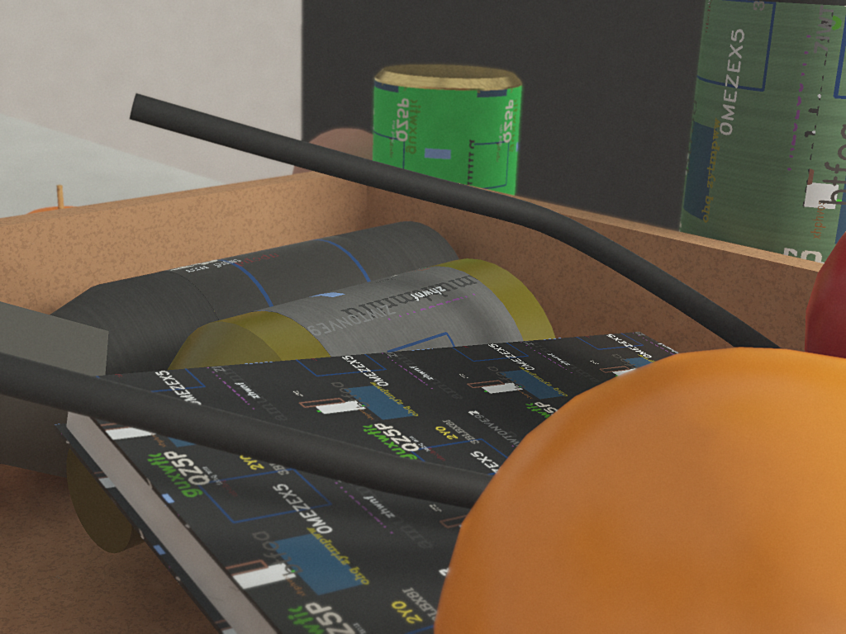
[request] What is the depth value of pixel (375, 303)?
[reply] 311 mm.
[request] From where this photo was taken, how far away is pixel (363, 328)?
[reply] 299 mm.
[request] Tell me how far it is between pixel (375, 303) and pixel (363, 328).
[reply] 15 mm.
[request] Distance of pixel (87, 512) from the lens?
[reply] 273 mm.
[request] I'd like the distance from the camera to pixel (470, 187).
[reply] 298 mm.
